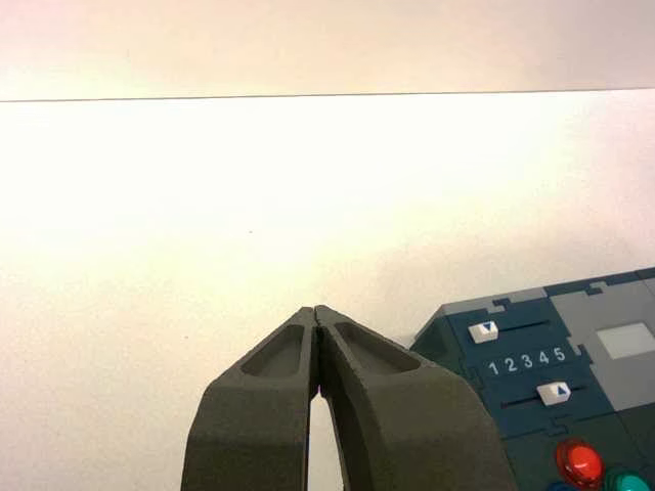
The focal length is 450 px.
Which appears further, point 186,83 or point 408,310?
point 186,83

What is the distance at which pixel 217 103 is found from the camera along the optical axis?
1.996 ft

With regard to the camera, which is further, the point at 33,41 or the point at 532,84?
the point at 532,84

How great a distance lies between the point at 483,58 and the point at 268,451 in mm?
704

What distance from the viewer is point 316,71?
618 mm

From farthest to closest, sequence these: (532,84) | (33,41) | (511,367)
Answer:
(532,84)
(33,41)
(511,367)

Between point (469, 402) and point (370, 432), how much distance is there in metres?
0.018

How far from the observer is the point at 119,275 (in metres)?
0.442

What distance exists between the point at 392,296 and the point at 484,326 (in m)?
0.129

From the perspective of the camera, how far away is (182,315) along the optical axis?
1.409 ft

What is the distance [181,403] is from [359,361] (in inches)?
13.35

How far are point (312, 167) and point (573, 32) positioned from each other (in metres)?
0.425

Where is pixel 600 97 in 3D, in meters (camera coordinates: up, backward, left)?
(0.235, -0.744, -0.430)

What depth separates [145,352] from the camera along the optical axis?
40.3 centimetres

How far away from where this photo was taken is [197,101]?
1.983ft

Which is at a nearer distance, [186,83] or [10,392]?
[10,392]

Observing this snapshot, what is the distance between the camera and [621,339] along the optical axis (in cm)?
39.2

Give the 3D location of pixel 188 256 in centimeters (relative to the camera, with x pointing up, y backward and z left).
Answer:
(-1.2, -46.7, 15.0)

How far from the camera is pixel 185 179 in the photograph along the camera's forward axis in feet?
1.721

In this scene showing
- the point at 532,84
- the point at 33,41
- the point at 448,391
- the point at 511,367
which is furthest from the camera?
the point at 532,84

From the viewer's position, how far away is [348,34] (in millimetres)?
585

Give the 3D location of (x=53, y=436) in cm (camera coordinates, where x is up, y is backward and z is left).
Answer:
(-16.2, -35.1, 23.2)

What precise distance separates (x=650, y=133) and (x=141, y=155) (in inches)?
28.88
